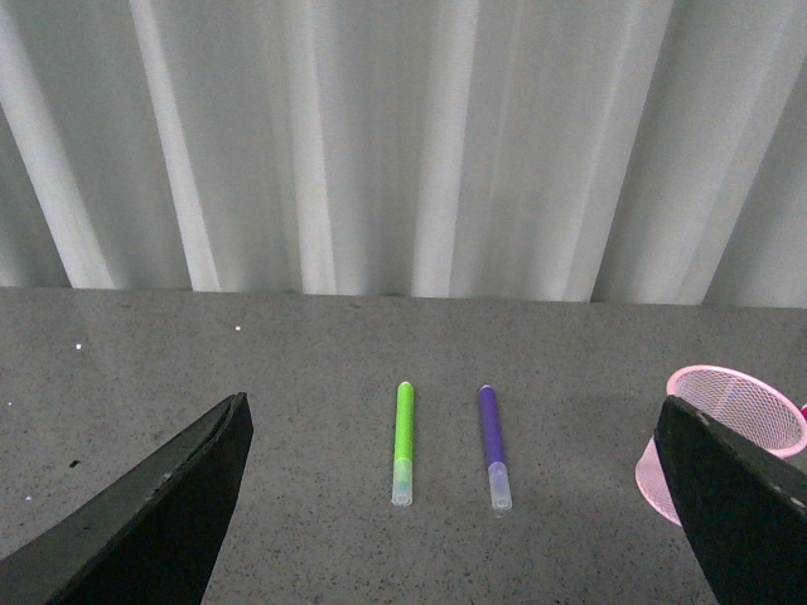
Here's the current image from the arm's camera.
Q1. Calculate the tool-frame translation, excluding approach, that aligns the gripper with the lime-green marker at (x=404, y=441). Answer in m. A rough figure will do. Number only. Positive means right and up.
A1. (-0.01, -0.25)

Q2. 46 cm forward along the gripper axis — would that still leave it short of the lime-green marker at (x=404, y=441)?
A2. no

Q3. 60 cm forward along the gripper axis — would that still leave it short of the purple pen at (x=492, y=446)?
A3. no

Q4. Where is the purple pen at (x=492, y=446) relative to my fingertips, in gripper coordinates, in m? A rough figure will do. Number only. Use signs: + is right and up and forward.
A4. (0.07, -0.25, 0.24)

